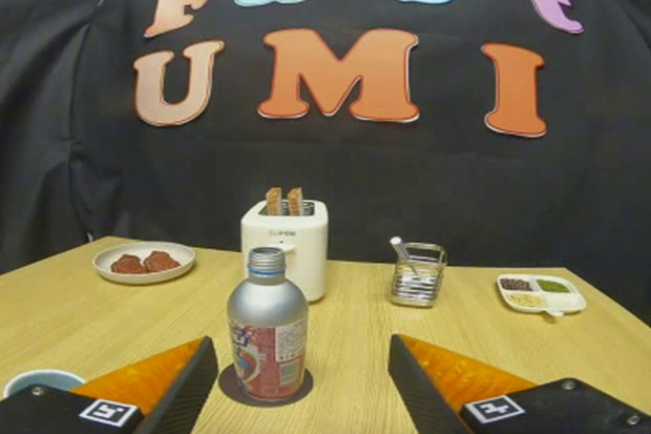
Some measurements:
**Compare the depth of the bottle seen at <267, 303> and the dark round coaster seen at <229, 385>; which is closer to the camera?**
bottle

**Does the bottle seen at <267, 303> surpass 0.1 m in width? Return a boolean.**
False

